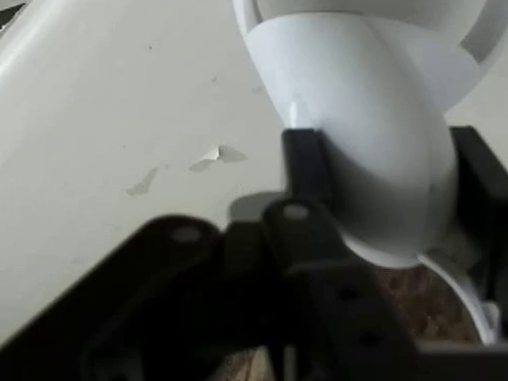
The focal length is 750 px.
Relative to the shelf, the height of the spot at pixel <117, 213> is 0 millimeters.
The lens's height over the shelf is 256 millimeters.
